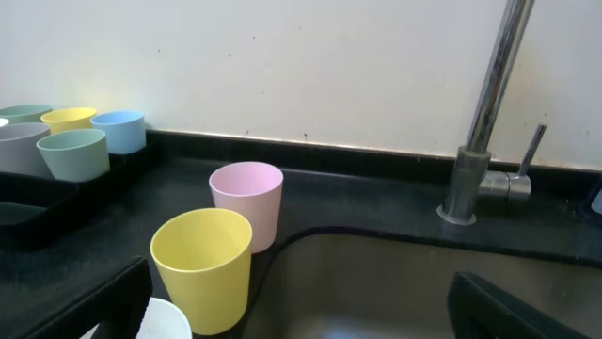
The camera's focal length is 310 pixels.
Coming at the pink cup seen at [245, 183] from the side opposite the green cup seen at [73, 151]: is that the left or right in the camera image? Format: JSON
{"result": "right"}

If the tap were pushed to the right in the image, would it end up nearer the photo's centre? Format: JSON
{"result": "no"}

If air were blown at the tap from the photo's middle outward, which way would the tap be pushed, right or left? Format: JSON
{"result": "right"}

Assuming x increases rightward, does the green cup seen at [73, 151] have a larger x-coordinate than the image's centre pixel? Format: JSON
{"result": "no"}

